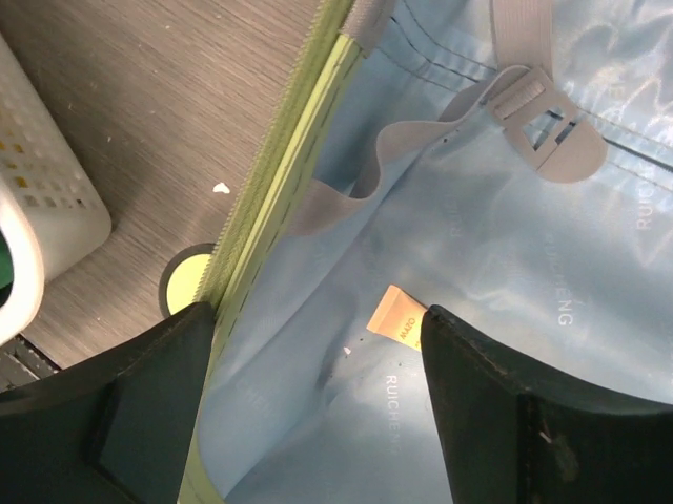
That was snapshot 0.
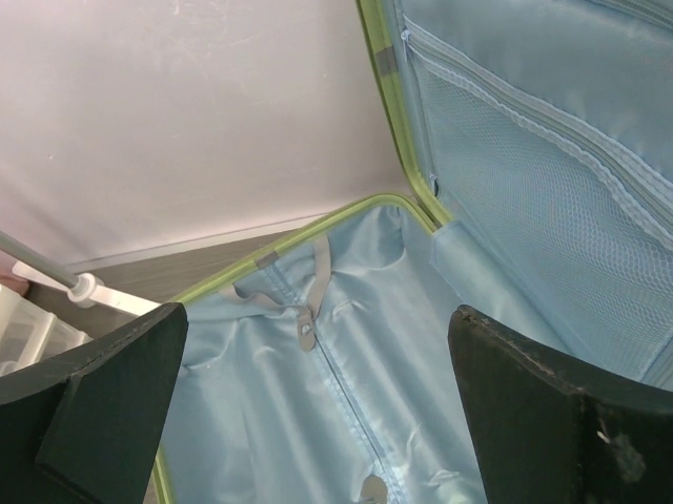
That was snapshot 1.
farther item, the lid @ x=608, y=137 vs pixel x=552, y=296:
pixel x=552, y=296
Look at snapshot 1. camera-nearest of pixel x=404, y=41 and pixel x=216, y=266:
pixel x=404, y=41
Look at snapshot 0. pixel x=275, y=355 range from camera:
22 cm
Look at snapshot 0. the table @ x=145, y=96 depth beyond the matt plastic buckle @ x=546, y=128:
6 cm
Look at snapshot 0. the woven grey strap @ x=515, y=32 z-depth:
20 cm
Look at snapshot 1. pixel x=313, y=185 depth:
75 cm
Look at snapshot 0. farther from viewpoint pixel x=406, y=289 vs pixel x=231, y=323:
pixel x=406, y=289
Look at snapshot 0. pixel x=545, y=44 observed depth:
20 cm
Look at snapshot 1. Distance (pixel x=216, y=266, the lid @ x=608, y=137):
64 cm
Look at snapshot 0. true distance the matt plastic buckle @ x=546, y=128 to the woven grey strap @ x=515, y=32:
5 cm
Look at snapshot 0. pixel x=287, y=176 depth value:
14 cm
